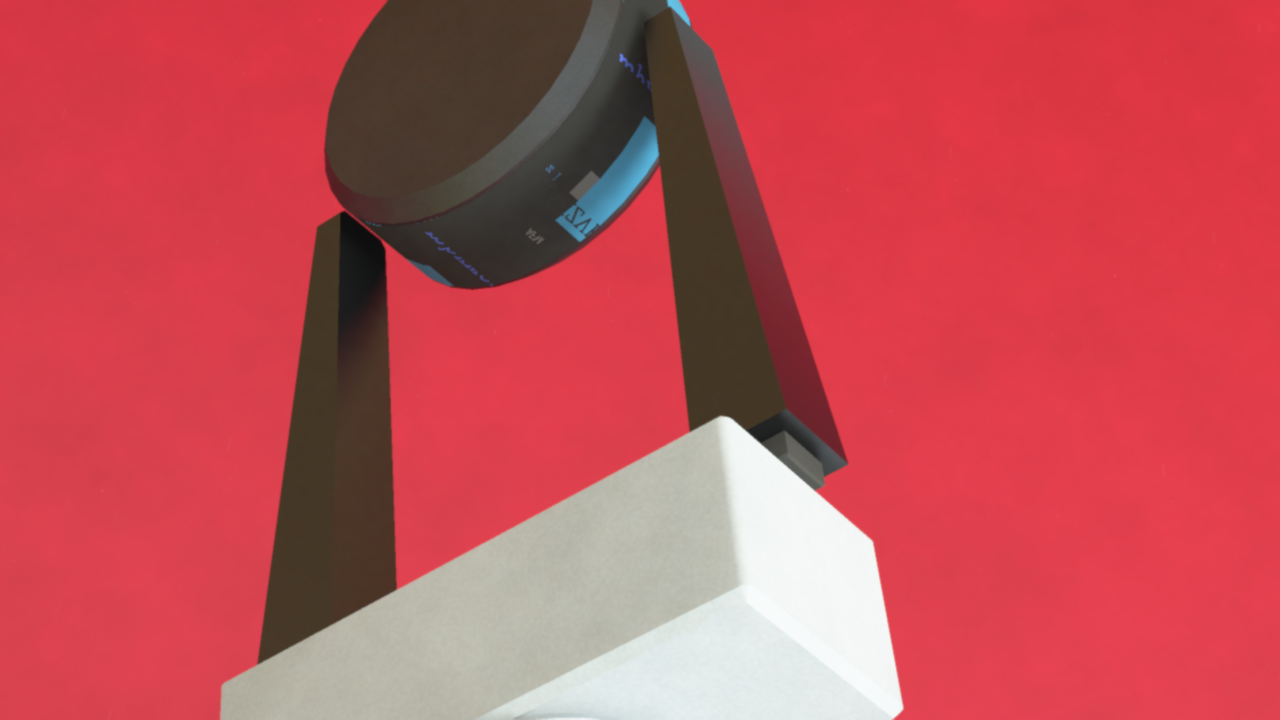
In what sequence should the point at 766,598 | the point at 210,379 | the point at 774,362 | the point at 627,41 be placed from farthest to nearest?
the point at 210,379 → the point at 627,41 → the point at 774,362 → the point at 766,598

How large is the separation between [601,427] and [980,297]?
0.231 m

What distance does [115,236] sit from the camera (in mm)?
1318

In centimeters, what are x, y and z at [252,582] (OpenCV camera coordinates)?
(-19.4, 11.1, 123.3)

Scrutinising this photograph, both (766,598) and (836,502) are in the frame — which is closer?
(766,598)

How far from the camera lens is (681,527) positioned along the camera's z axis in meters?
0.410

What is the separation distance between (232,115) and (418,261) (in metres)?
0.845

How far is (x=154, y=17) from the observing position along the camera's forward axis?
1.388 meters

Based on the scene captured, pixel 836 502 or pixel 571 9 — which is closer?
pixel 571 9

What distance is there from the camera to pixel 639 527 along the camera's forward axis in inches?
16.37

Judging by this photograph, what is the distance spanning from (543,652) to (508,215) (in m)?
0.134

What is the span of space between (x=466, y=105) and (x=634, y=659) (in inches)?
6.56

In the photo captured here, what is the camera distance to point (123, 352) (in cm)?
128.6

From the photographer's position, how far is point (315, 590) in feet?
1.592

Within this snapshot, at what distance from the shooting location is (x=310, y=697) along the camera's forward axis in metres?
0.445

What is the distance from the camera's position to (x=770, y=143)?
139.8cm

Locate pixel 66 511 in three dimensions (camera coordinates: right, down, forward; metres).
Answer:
(-0.288, 0.076, 1.239)

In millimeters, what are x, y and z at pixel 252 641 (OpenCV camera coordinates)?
(-192, 139, 1219)

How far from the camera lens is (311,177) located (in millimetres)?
1351

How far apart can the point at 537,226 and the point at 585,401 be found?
2.565 ft

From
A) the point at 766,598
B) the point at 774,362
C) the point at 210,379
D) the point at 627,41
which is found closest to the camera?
the point at 766,598

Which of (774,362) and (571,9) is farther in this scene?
(571,9)

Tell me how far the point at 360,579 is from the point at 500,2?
135mm
